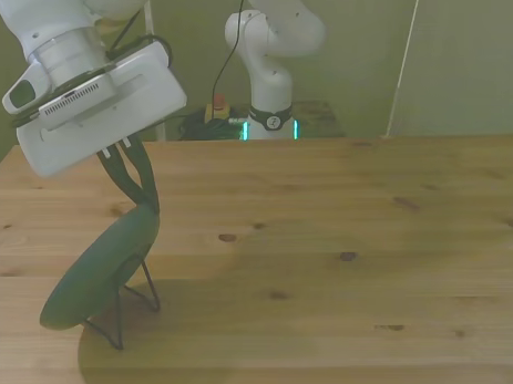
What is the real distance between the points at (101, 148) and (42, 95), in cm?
8.6
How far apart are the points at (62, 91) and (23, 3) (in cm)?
9.6
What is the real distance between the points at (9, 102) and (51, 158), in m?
0.076
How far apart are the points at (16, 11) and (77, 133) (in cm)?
14.1
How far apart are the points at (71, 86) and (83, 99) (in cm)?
2.2
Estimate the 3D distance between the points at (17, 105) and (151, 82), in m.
0.150
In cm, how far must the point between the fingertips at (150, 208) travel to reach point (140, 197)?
2.1
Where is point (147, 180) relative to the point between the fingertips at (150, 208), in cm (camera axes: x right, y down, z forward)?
0.0, -3.4, -1.6
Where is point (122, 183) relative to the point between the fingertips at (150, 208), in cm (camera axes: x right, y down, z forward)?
-3.1, -3.1, -1.6
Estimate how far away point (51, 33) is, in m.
0.455
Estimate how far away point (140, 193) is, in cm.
52.7
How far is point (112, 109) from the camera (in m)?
0.492
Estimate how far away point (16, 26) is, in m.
0.466
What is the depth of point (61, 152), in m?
0.502
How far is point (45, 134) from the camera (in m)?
0.500
